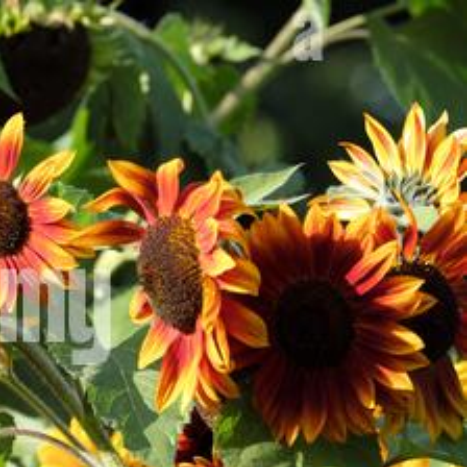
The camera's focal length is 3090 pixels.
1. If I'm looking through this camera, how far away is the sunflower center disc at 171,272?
1391mm.
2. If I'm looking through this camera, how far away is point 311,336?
1387mm.
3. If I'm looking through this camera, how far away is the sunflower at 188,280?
1390mm.
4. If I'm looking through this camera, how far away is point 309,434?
1376mm.
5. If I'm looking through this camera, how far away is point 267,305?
1395mm.
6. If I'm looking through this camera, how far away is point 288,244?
1390mm.
